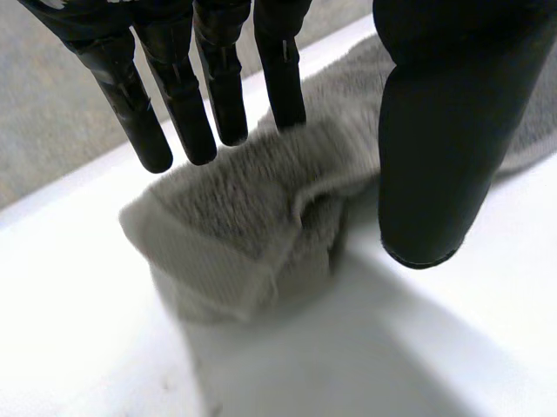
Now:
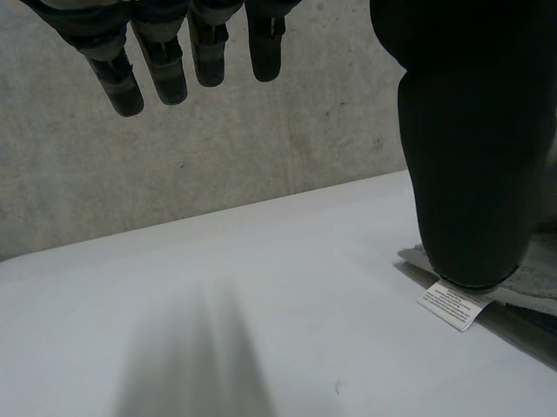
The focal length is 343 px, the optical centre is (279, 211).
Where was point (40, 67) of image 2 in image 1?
out of view
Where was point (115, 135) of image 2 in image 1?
[33, 57]
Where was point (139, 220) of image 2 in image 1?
[100, 145]
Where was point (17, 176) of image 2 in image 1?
out of view
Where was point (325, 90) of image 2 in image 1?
out of view
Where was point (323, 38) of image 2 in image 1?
out of view
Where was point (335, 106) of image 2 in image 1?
out of view
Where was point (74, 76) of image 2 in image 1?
out of view
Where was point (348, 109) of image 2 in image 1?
out of view
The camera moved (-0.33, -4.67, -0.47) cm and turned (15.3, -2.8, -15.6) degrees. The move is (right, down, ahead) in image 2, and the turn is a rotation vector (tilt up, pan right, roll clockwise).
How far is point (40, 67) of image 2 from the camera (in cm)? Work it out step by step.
Match in image 1: out of view, so can't triangulate
Estimated depth: about 55.5 cm
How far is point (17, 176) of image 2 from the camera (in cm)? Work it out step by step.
Match in image 1: out of view, so can't triangulate
Estimated depth: about 57.9 cm
